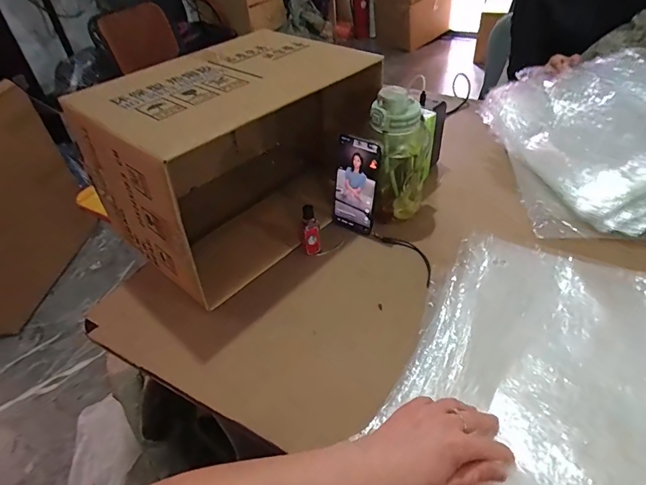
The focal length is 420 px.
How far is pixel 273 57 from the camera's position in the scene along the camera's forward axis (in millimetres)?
662

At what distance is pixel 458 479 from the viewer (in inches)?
14.36

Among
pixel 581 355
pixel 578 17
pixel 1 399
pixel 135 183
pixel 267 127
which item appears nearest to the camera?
pixel 581 355

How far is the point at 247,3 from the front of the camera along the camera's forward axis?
2.361 metres

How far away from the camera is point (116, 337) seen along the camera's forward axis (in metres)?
0.589

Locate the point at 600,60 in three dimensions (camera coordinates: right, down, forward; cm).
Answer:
(57.1, -37.5, 86.5)

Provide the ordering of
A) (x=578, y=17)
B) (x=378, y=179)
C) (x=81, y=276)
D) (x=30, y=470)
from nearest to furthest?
1. (x=378, y=179)
2. (x=578, y=17)
3. (x=30, y=470)
4. (x=81, y=276)

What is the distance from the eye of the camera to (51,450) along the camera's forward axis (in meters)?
1.209

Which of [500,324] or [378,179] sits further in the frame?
[378,179]

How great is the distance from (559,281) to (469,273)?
0.115 meters

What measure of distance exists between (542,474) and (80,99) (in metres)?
0.724

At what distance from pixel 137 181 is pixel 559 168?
68.5cm

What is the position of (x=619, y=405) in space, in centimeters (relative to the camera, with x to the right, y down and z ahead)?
(31.2, 17.2, 44.2)

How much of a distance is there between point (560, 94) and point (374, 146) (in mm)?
448

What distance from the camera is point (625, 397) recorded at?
0.448 metres

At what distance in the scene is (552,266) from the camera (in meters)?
0.562

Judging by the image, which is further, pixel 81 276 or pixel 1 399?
pixel 81 276

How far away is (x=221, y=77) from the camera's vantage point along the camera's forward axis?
1.955 ft

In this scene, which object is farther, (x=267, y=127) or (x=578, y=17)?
(x=578, y=17)

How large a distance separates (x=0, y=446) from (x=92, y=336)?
3.431 feet

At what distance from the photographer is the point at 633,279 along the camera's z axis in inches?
21.35

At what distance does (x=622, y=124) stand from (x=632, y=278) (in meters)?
0.310

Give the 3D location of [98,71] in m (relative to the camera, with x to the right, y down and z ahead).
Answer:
(-0.837, -0.636, 1.563)
